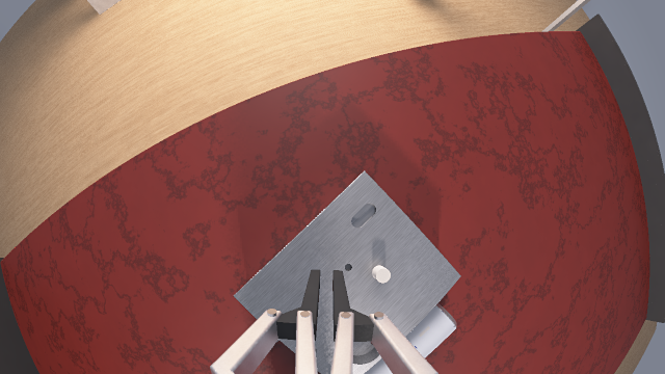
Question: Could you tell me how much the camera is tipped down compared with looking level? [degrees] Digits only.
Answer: 81

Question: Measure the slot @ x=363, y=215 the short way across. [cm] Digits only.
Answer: 1.3

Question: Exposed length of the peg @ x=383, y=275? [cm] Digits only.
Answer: 1.6

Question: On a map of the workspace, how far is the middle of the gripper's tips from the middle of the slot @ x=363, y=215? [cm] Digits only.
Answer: 5.8

